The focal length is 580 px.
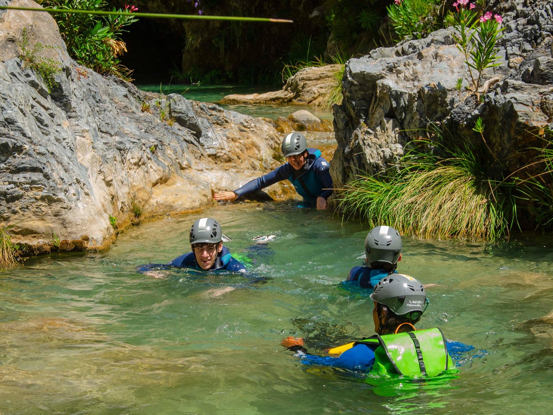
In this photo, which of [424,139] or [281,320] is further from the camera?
[424,139]

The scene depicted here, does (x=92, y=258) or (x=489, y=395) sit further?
(x=92, y=258)

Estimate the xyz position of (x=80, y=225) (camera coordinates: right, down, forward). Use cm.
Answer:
(-235, 21, 693)

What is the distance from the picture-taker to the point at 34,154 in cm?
681

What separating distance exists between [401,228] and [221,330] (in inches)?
134

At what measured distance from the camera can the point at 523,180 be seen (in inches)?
268

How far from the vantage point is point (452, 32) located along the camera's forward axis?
8.76 meters

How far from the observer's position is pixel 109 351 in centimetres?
419

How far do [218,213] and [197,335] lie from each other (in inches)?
172

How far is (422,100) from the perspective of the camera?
7947 mm

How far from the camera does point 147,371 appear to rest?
3813 mm

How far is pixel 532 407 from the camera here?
3394mm

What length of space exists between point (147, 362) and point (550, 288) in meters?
3.85

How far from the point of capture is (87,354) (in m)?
4.09

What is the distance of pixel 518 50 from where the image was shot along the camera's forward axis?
26.9ft

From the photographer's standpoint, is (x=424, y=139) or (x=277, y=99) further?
(x=277, y=99)

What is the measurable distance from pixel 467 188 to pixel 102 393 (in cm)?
534

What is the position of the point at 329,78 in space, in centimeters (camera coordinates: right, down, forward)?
(152, -374, 1671)

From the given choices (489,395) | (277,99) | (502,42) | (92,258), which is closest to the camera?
(489,395)

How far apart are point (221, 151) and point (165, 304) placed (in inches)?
224

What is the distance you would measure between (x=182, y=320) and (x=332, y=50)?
51.0 feet

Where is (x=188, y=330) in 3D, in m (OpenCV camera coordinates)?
(-0.74, 1.03, 4.87)

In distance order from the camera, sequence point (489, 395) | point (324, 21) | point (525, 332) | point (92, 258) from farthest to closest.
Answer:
point (324, 21) > point (92, 258) > point (525, 332) > point (489, 395)
